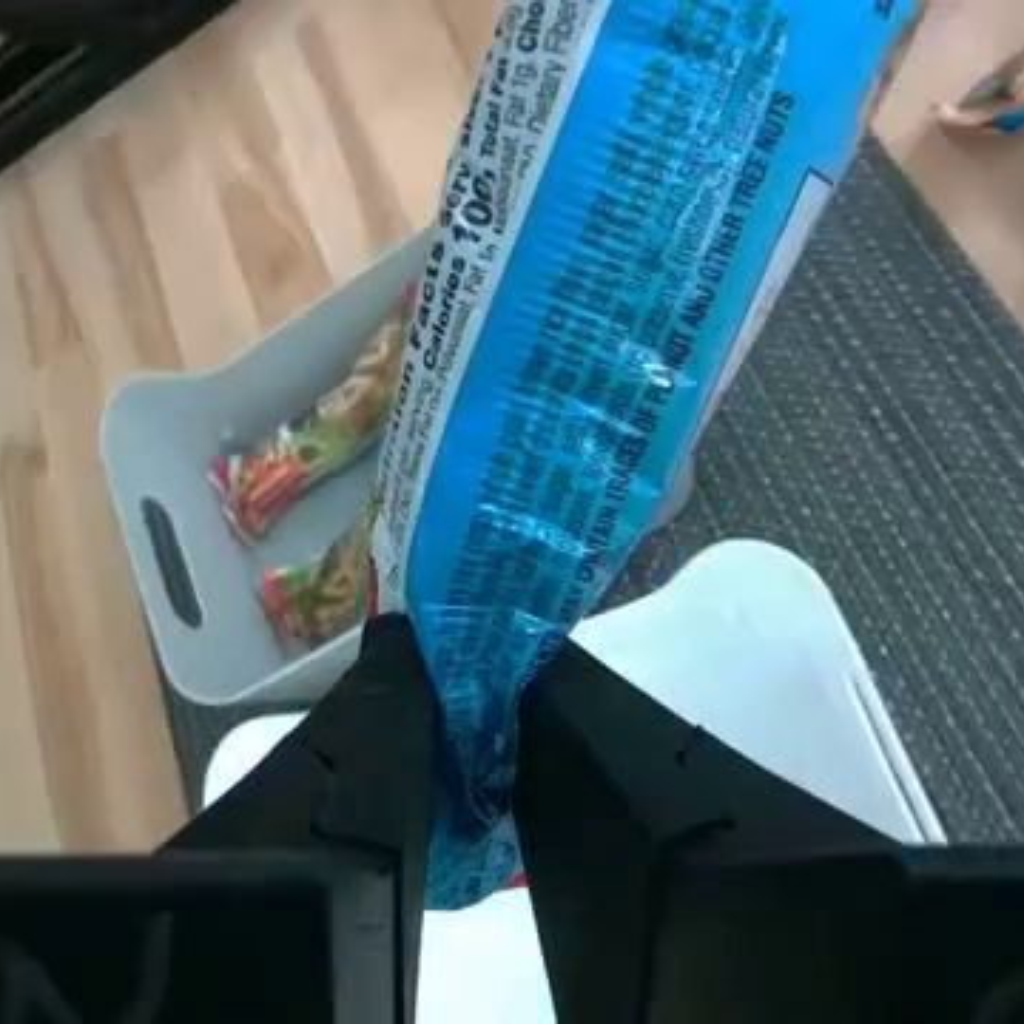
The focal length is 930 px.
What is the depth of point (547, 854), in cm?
8.6
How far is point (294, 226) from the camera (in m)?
0.453
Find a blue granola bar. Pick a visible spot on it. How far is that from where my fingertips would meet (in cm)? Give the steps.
Where the fingertips would meet: at (485, 664), depth ≈ 10.9 cm
Blue granola bar: at (627, 314), depth ≈ 7.8 cm
Forward = object depth − fingertip depth = 7.8 − 10.9 = -3.1 cm
Right of the fingertips ≈ 0.9 cm
Down from the fingertips ≈ -3.5 cm
Distance = √(forward² + right² + down²) = √((-3.1)² + 0.9² + (-3.5)²) = 4.8 cm
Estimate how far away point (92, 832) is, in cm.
40.6
